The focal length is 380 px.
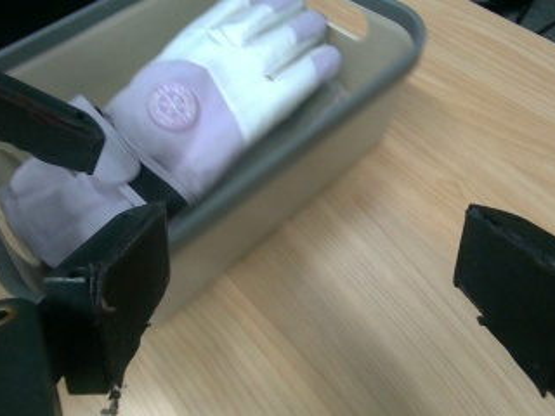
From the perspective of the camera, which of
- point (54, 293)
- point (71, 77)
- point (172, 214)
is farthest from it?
point (71, 77)

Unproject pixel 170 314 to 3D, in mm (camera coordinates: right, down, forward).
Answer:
(-66, 66, 232)

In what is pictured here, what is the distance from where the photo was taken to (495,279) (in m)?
0.08

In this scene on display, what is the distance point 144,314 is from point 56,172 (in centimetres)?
17.9

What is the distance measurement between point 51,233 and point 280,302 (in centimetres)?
13.6

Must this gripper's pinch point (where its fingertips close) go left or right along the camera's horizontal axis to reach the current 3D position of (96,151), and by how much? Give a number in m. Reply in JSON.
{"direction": "left", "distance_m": 0.075}

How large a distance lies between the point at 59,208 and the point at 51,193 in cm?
1.4

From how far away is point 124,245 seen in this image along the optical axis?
0.229ft

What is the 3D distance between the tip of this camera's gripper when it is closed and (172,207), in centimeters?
11.2

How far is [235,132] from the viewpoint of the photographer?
0.730 feet

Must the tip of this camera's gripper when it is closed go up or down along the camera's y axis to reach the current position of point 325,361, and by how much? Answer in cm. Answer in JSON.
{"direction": "down", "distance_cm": 8.2}

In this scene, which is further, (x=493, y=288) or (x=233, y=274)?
(x=233, y=274)

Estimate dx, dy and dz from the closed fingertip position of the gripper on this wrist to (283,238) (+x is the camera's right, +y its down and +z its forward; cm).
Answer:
(-0.4, 1.4, 14.6)

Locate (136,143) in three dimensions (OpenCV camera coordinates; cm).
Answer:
(-8.2, -3.8, 21.8)

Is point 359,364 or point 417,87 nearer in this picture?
point 359,364

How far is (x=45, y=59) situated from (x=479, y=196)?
0.32 metres

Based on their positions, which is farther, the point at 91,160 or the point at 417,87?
the point at 417,87

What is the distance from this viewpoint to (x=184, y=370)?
0.22 meters

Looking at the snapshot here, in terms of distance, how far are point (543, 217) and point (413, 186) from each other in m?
0.09

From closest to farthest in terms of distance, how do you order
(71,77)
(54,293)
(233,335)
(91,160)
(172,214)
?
1. (54,293)
2. (91,160)
3. (172,214)
4. (233,335)
5. (71,77)

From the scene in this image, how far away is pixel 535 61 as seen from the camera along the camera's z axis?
32.8cm

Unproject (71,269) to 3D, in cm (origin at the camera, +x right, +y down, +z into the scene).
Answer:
(-3.4, 1.0, 6.2)

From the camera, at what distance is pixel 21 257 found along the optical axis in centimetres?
17.9

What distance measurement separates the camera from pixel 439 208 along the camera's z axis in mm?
261

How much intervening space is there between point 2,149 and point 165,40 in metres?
0.15

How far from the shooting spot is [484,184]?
26.9 centimetres

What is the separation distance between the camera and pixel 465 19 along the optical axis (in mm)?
362
